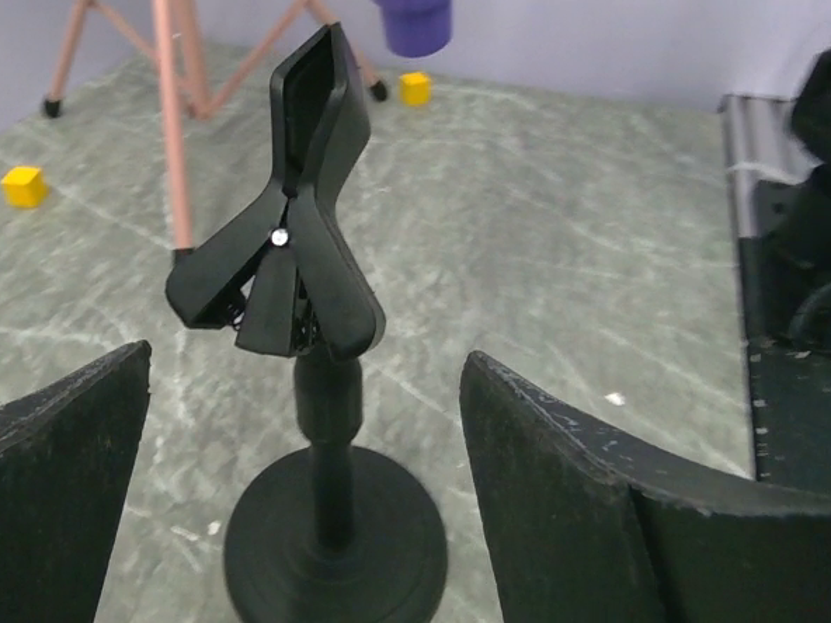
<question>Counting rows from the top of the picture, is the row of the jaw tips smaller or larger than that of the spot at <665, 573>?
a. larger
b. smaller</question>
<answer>b</answer>
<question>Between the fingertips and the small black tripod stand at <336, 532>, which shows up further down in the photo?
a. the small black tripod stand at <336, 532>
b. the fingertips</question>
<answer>a</answer>
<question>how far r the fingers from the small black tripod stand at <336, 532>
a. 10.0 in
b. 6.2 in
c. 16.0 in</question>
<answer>b</answer>
